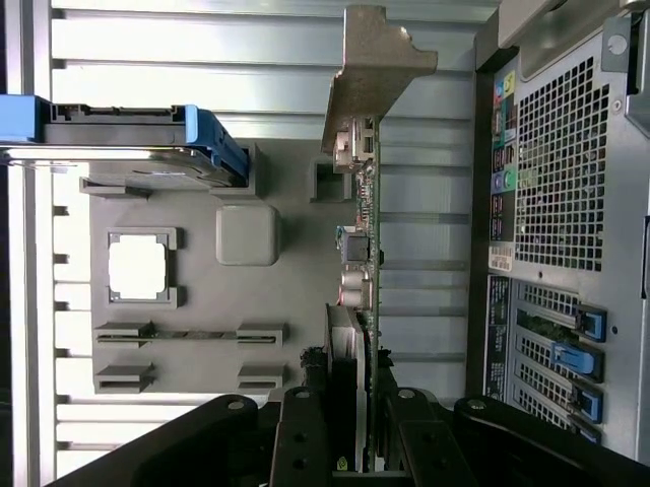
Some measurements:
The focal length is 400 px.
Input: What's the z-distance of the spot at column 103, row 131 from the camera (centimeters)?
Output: 17.5 cm
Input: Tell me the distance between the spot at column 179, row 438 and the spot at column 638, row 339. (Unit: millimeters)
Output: 190 mm
